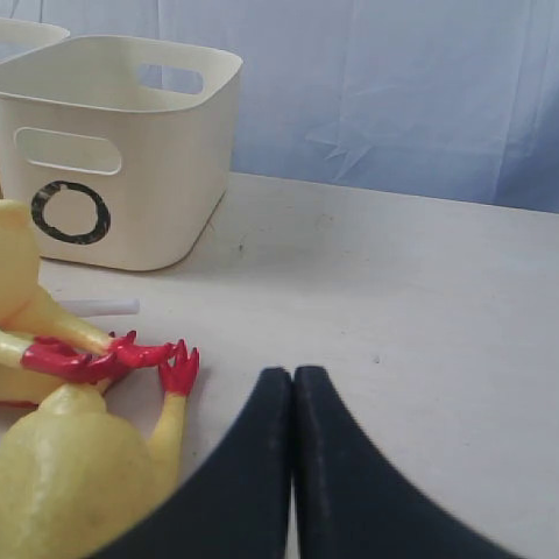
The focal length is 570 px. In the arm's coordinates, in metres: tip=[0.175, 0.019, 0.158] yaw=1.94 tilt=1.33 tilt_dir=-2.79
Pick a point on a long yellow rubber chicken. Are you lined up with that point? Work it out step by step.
Long yellow rubber chicken: pixel (73, 476)
Where the gripper would land if it went straight down: below the picture
Error right in the picture ≈ -0.074 m
Error up in the picture ≈ 0.059 m
Picture right, in the arm's axes = (cos(yaw), sin(yaw)) = (cos(1.94), sin(1.94)) = (-0.361, 0.933)
Picture up, in the arm's axes = (-sin(yaw), cos(yaw)) = (-0.933, -0.361)
Move = error right · picture right + error up · picture up = -0.074 · (-0.361, 0.933) + 0.059 · (-0.933, -0.361) = (-0.028, -0.090) m
Goal = tip + move = (0.175, 0.019) + (-0.028, -0.090) = (0.147, -0.071) m
Length of the move = √((-0.028)² + (-0.090)²) = 0.094 m
Lined up (within 0.02 m)? 0.094 ≥ 0.02, so no
